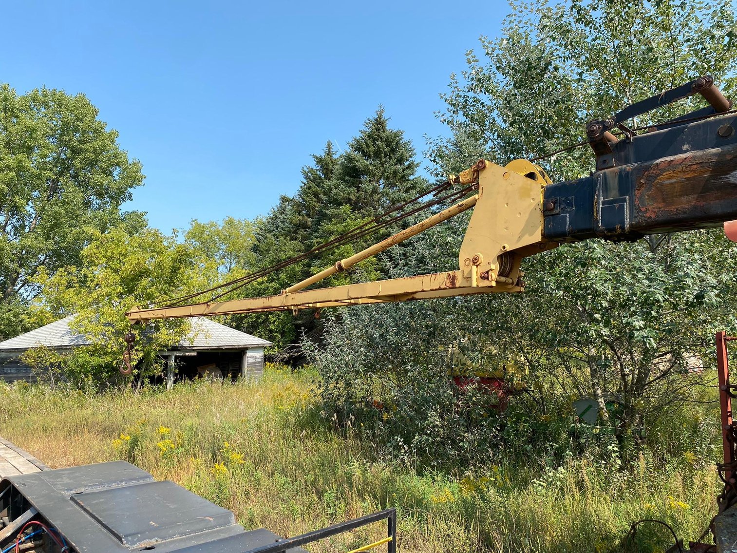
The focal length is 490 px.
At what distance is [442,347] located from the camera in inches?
320

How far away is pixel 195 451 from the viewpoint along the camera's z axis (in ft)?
28.4

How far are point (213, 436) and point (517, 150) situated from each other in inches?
302

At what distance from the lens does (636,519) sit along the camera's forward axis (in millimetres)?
5055

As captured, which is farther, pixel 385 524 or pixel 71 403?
pixel 71 403

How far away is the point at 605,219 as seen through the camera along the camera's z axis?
288 cm

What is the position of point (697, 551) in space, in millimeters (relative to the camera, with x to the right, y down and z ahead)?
(2290, 1917, 3387)

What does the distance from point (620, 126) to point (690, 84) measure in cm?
38

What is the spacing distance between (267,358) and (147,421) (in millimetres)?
18265

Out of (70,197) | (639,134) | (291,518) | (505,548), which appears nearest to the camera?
(639,134)

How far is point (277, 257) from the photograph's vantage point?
30781mm

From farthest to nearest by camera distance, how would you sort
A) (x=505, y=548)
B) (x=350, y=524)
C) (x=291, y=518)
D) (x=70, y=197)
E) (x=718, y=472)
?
(x=70, y=197)
(x=291, y=518)
(x=505, y=548)
(x=718, y=472)
(x=350, y=524)

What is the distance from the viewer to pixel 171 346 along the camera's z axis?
17750 millimetres

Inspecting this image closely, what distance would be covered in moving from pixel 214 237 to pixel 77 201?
20.7m

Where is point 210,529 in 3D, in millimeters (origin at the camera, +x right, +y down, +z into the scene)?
(-1009, 1614, 3098)

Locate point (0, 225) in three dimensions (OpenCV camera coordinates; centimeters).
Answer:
(-2135, -294, 2822)

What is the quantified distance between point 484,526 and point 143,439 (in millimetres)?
6976

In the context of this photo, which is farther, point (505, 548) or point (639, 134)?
point (505, 548)

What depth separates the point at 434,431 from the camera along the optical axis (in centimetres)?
755

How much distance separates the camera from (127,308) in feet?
50.9

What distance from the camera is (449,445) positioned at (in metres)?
7.48

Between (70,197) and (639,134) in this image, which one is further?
(70,197)

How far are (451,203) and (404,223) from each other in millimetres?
10254
